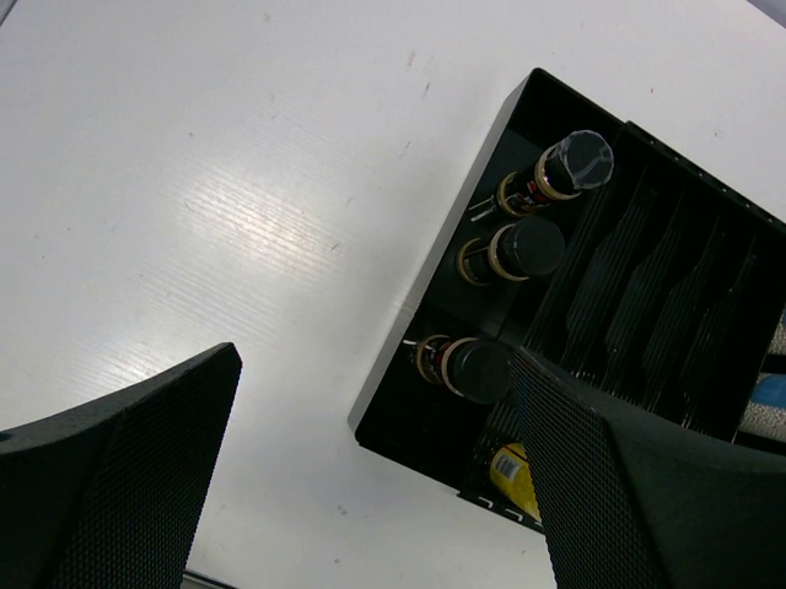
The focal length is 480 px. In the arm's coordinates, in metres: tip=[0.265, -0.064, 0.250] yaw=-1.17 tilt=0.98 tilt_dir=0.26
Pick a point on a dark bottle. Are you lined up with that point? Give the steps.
Dark bottle: pixel (525, 250)
Spot straight below the gripper: (323, 343)
Offset right in the image ≈ 0.120 m
Offset up in the image ≈ 0.062 m
Image right, in the arm's axes = (cos(yaw), sin(yaw)) = (cos(-1.17), sin(-1.17)) = (0.390, -0.921)
Image up, in the arm's axes = (-sin(yaw), cos(yaw)) = (0.921, 0.390)
Move = offset right * image right + offset up * image up = 0.120 * (0.390, -0.921) + 0.062 * (0.921, 0.390) = (0.104, -0.086) m
Target = tip + move = (0.265, -0.064) + (0.104, -0.086) = (0.369, -0.150) m
Distance to move = sqrt(0.104^2 + (-0.086)^2) = 0.135 m
Lined up (within 0.02 m)? 0.135 >= 0.02, so no
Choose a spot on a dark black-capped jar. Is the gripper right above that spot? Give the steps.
Dark black-capped jar: pixel (468, 365)
Spot straight below the gripper: (323, 343)
Offset right in the image ≈ 0.081 m
Offset up in the image ≈ -0.011 m
Image right, in the arm's axes = (cos(yaw), sin(yaw)) = (cos(-1.17), sin(-1.17)) = (0.390, -0.921)
Image up, in the arm's axes = (-sin(yaw), cos(yaw)) = (0.921, 0.390)
Move = offset right * image right + offset up * image up = 0.081 * (0.390, -0.921) + (-0.011) * (0.921, 0.390) = (0.021, -0.079) m
Target = tip + move = (0.265, -0.064) + (0.021, -0.079) = (0.286, -0.143) m
Distance to move = sqrt(0.021^2 + (-0.079)^2) = 0.082 m
Lined up (within 0.02 m)? 0.082 >= 0.02, so no
